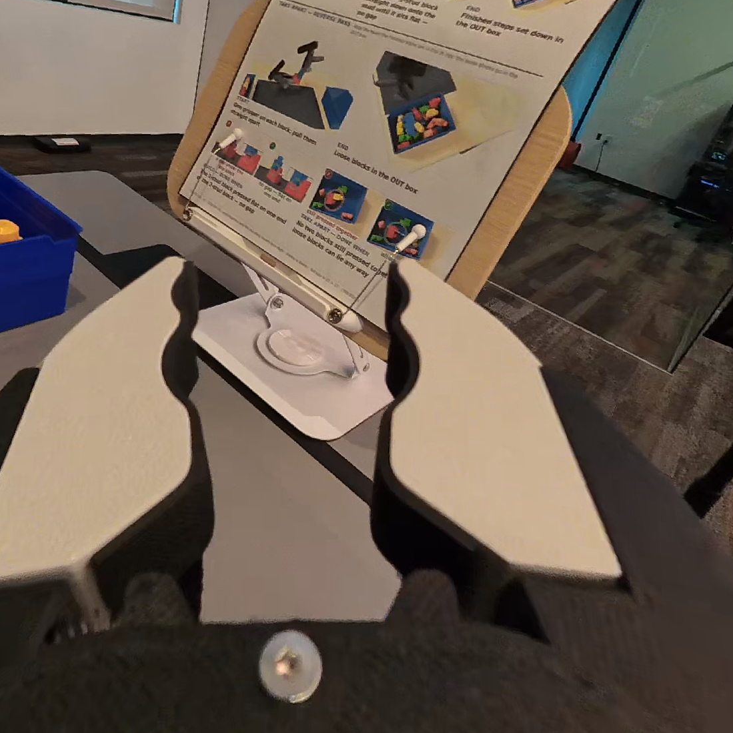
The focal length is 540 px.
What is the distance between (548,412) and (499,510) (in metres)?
0.02

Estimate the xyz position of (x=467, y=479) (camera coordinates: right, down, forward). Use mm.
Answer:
(13, 14, 78)

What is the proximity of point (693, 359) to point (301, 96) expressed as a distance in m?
2.94

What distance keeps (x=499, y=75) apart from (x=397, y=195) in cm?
11.0

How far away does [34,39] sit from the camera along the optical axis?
2.39m

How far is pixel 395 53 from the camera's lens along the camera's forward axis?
405 mm

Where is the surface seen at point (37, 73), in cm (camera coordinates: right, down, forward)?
(-176.4, -156.9, 248.8)

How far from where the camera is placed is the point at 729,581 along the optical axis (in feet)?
0.23

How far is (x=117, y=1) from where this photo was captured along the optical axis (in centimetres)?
266.1

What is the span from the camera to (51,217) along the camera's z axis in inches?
19.35

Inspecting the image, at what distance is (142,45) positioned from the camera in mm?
2863

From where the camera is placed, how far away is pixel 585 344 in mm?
2635

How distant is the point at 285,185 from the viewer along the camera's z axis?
45.0 centimetres

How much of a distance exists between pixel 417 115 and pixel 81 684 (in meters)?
0.42

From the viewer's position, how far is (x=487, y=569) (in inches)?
2.74

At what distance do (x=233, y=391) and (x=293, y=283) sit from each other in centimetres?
14.8

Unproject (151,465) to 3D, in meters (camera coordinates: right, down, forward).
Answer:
(-0.030, 0.013, 0.074)
